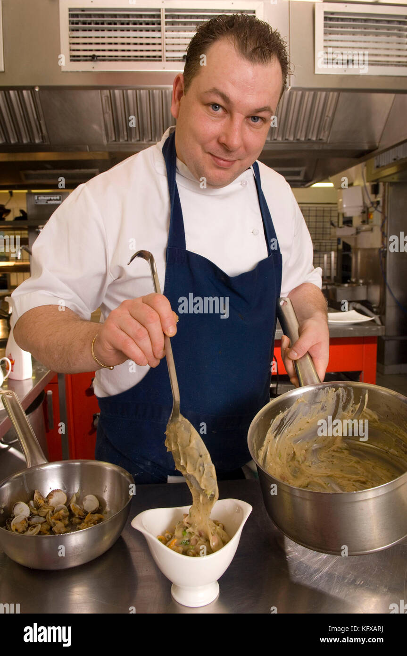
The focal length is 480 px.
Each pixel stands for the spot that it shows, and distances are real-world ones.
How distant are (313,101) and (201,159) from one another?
2492 mm

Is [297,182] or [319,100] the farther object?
[297,182]

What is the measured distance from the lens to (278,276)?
5.00ft

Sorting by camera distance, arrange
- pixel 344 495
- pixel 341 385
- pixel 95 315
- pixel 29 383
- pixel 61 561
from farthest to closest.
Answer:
pixel 95 315, pixel 29 383, pixel 341 385, pixel 61 561, pixel 344 495

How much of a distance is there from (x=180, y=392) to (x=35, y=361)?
5.21 ft

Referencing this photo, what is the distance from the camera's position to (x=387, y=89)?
124 inches

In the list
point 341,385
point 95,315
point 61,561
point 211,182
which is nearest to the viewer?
point 61,561

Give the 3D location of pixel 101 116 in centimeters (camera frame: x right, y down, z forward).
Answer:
(-71, -147, 333)

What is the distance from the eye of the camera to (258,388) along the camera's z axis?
4.74 feet

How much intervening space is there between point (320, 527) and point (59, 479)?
0.63 metres

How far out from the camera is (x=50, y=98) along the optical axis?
126 inches

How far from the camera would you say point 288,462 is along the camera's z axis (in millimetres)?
1293

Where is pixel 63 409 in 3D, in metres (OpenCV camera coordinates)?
(-0.91, 0.53, 3.12)

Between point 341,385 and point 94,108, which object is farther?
point 94,108

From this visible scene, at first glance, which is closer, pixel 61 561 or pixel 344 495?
pixel 344 495

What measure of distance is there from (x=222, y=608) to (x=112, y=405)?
673mm

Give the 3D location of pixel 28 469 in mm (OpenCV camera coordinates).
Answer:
(-404, 326, 1106)

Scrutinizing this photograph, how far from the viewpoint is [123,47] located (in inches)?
115

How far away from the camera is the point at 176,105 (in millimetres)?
1355

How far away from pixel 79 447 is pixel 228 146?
2606 mm

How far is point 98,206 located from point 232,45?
538mm

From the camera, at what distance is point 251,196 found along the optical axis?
5.08 ft

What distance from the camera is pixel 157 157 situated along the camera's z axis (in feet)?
4.78
